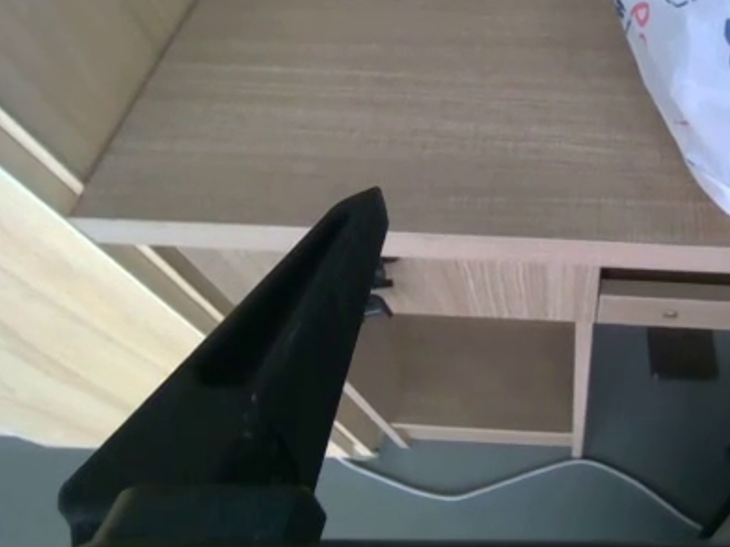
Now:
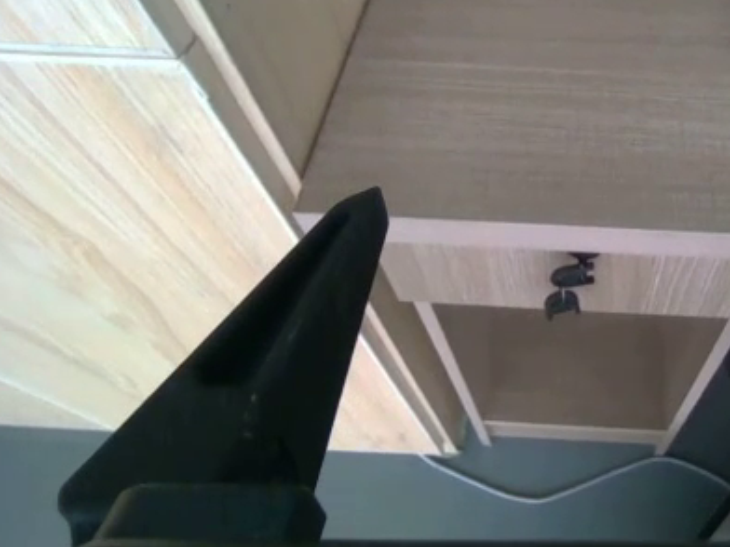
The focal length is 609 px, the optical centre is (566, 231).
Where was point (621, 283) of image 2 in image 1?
[438, 287]
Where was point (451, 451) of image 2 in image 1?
[366, 453]
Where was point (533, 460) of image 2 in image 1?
[450, 463]
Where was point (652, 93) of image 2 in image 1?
[456, 95]
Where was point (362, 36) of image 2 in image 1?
[179, 40]
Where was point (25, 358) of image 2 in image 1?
out of view
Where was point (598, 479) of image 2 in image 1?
[514, 482]
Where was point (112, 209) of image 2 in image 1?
out of view
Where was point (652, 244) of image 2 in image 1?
[426, 247]
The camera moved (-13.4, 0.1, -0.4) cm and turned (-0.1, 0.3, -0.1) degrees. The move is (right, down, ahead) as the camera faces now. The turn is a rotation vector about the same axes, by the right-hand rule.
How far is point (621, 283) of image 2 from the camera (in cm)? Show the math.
Match in image 1: (438, 287)
Lens distortion: small
Corrected for the turn = (438, 287) rotated by (0.1, -0.3, 0.1) degrees = (435, 286)
Shift in x = 435 − 621 = -186 px
Pixels from centre = 435 − 566 = -131 px
Depth = (focal length × move right − pixels from centre × move ahead) / shift = (609 × (-13.4) − (-131) × (-0.4)) / (-186) = (-8160.6 − 52.4) / (-186) = -8213 / (-186) = 44.2 cm
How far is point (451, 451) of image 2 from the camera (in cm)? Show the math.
Match in image 1: (366, 453)
Lens distortion: small
Corrected for the turn = (366, 453) rotated by (0.1, -0.3, 0.1) degrees = (362, 452)
Shift in x = 362 − 451 = -89 px
Pixels from centre = 362 − 566 = -204 px
Depth = (focal length × move right − pixels from centre × move ahead) / shift = (609 × (-13.4) − (-204) × (-0.4)) / (-89) = (-8160.6 − 81.6) / (-89) = -8242.2 / (-89) = 92.6 cm
